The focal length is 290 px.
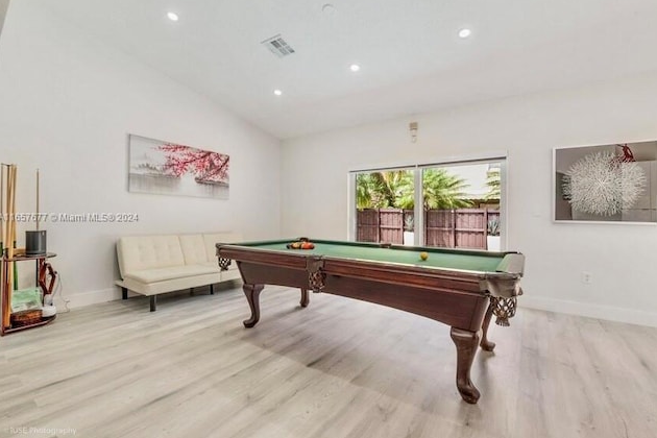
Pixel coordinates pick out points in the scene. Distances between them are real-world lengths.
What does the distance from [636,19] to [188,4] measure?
4.19m

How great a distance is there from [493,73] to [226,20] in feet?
10.0

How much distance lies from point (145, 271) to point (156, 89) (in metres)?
2.54

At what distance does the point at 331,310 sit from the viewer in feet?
11.5

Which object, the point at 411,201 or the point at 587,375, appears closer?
the point at 587,375

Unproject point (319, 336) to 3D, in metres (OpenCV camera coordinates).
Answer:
(-0.08, 1.10, 2.75)

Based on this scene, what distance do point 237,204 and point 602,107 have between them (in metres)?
5.18

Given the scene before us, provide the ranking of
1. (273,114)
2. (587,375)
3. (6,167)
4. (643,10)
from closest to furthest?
(587,375) → (643,10) → (6,167) → (273,114)

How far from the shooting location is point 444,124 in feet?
13.8

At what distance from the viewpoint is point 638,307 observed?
3115 mm

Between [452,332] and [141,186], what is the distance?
13.7ft

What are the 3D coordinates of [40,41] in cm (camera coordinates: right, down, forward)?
(-316, -195, 320)

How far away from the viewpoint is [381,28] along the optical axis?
9.63 ft

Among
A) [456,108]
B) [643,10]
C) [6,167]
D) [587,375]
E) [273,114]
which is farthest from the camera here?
[273,114]

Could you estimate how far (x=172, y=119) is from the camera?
4301 millimetres

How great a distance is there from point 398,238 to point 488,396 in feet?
10.1

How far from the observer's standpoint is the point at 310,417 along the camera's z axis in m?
1.65

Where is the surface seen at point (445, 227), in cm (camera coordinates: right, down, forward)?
(175, 13, 435)

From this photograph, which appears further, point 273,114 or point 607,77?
point 273,114

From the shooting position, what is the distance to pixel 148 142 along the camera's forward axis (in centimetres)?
406

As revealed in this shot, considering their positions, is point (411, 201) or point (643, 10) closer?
point (643, 10)

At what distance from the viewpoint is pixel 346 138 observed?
5.16 metres

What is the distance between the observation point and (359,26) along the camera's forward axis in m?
2.95
